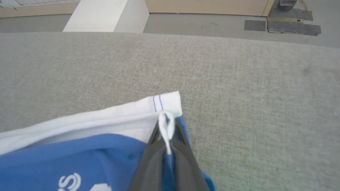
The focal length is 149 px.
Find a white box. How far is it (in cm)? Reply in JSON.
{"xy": [108, 15], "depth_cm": 48.8}
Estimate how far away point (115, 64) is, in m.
0.140
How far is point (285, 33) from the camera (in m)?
0.506
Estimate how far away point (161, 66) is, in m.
0.129
